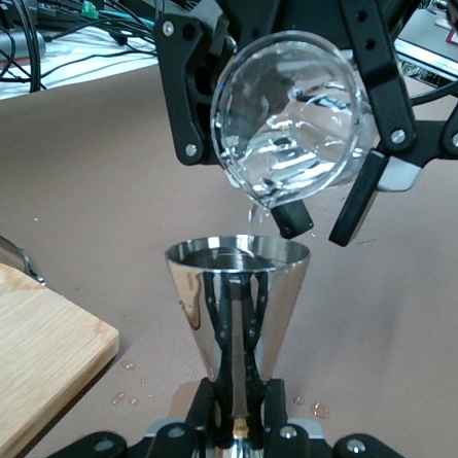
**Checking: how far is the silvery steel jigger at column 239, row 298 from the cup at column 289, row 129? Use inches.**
Straight line: 3.3 inches.

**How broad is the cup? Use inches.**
Somewhere near 2.5 inches.

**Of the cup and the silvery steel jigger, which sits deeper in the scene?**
My answer is the cup.

